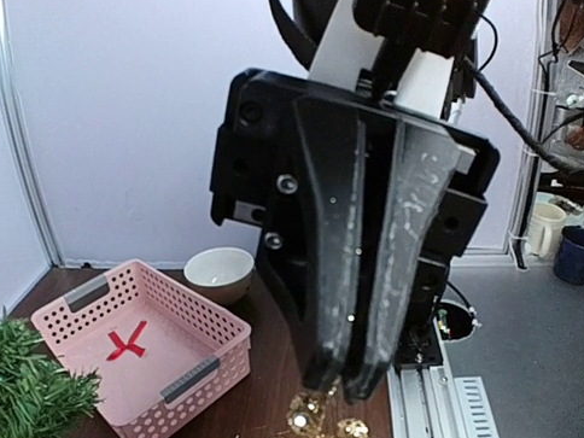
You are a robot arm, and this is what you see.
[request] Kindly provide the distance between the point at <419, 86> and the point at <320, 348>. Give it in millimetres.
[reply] 105 millimetres
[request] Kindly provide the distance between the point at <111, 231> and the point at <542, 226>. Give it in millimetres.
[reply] 895 millimetres
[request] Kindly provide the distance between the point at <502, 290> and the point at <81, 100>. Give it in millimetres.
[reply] 862 millimetres
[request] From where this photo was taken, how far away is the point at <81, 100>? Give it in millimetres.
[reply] 706 millimetres
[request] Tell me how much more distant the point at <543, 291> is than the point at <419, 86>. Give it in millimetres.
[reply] 482 millimetres
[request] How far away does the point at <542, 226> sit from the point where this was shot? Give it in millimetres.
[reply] 692 millimetres
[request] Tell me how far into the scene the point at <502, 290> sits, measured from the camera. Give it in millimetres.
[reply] 637 millimetres
